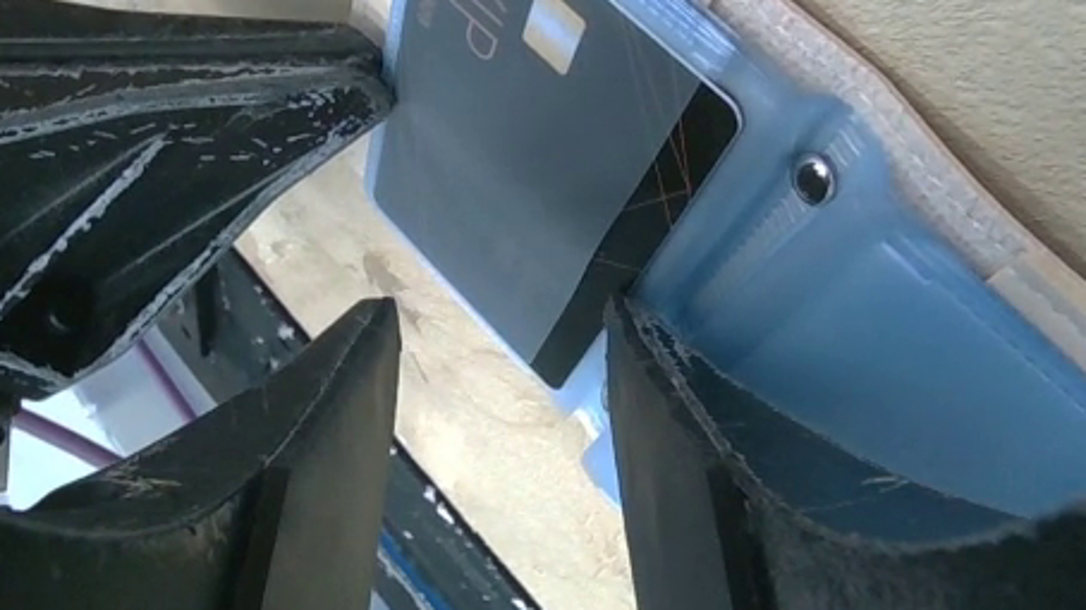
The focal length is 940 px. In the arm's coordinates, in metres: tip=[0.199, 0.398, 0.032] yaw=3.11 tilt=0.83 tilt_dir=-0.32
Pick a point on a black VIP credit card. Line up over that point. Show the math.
Black VIP credit card: pixel (548, 144)
Spot straight below the gripper: (554, 281)
Gap right in the image ≈ 0.000 m
Gap up in the image ≈ 0.028 m
Image right, in the arm's axes = (cos(yaw), sin(yaw)) = (cos(3.11), sin(3.11)) = (-1.000, 0.032)
Image up, in the arm's axes = (-sin(yaw), cos(yaw)) = (-0.032, -1.000)
Move = gap right × image right + gap up × image up = 0.000 × (-1.000, 0.032) + 0.028 × (-0.032, -1.000) = (-0.001, -0.028) m
New position = tip + move = (0.199, 0.398) + (-0.001, -0.028) = (0.198, 0.370) m
Distance to move = √((-0.001)² + (-0.028)²) = 0.028 m
Lined up to begin with (within 0.02 m)? 0.028 ≥ 0.02, so no
